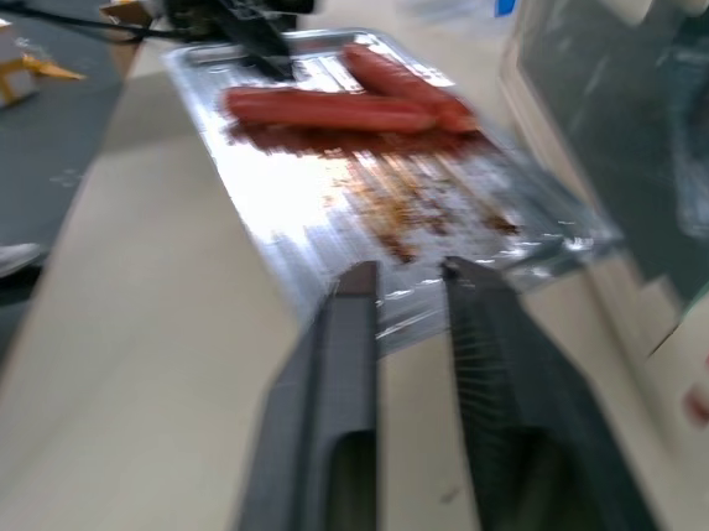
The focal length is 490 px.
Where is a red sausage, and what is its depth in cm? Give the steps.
Position in the image: (254, 105)
Endpoints: (225, 103), (433, 117)
Size in the image = √((433 - 225)² + (117 - 103)²) = 208 px
Actual size ≈ 9.6 cm
Distance = focal length · actual size / size in the image = 490 · 9.6 / 208 = 22.6 cm
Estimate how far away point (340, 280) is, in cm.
8.6
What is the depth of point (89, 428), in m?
0.191
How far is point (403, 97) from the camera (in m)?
0.245
